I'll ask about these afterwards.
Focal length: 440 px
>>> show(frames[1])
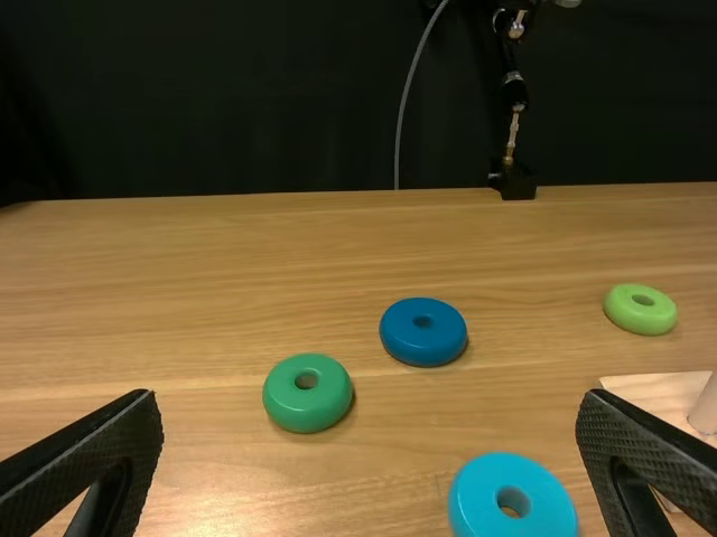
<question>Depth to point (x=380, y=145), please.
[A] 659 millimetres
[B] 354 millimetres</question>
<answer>[A]</answer>
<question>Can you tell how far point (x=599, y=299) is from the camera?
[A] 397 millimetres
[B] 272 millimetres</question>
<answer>[A]</answer>
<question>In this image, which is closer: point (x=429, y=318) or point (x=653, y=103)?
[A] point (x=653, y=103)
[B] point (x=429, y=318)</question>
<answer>[B]</answer>
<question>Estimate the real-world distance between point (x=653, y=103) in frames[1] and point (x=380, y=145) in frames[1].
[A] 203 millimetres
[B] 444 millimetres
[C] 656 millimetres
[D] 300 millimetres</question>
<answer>[B]</answer>
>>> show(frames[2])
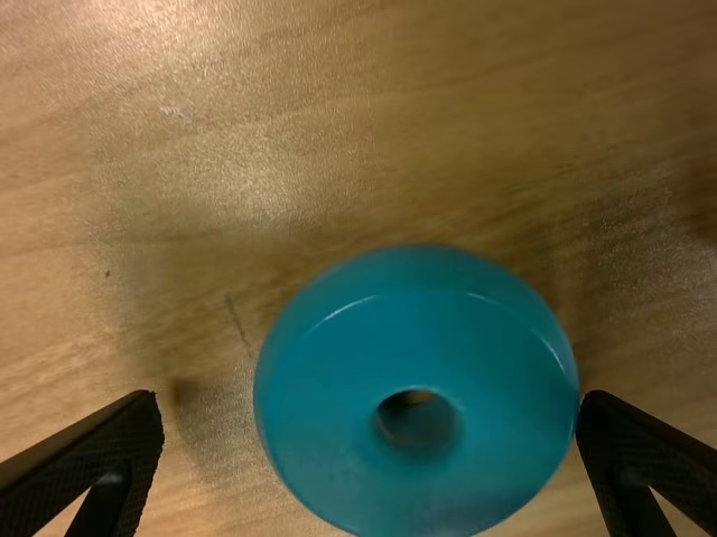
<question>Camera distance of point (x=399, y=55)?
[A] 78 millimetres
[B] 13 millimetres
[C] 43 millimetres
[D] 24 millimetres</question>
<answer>[A]</answer>
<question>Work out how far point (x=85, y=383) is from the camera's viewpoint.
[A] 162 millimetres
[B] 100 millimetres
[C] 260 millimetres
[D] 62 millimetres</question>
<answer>[B]</answer>
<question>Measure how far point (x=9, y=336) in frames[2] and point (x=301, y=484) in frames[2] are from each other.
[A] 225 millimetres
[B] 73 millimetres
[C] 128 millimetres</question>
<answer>[B]</answer>
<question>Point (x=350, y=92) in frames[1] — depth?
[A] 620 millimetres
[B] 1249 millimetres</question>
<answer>[A]</answer>
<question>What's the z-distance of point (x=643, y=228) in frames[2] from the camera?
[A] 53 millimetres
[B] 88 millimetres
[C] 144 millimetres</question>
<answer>[B]</answer>
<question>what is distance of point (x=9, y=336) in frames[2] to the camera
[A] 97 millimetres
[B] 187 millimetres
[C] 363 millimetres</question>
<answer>[A]</answer>
